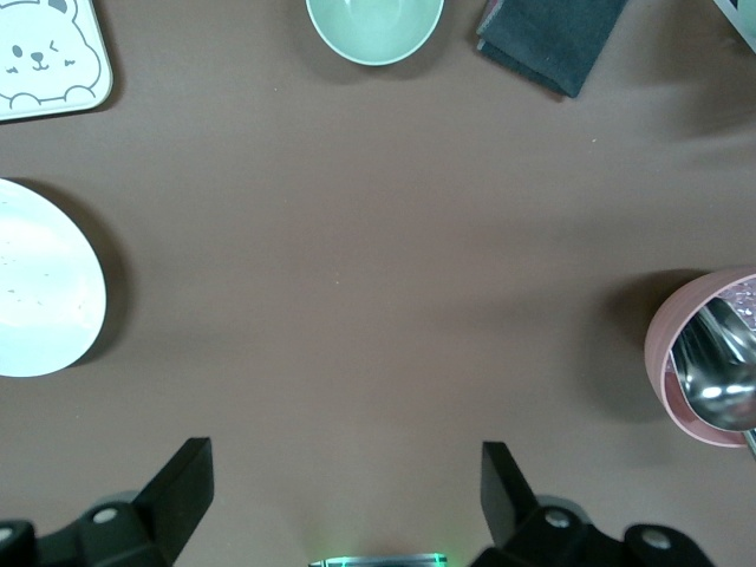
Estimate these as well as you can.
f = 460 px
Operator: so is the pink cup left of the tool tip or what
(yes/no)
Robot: no
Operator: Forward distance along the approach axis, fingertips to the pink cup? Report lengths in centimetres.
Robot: approximately 30.1 cm
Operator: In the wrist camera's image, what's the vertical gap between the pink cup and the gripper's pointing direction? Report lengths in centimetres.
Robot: up 0.5 cm
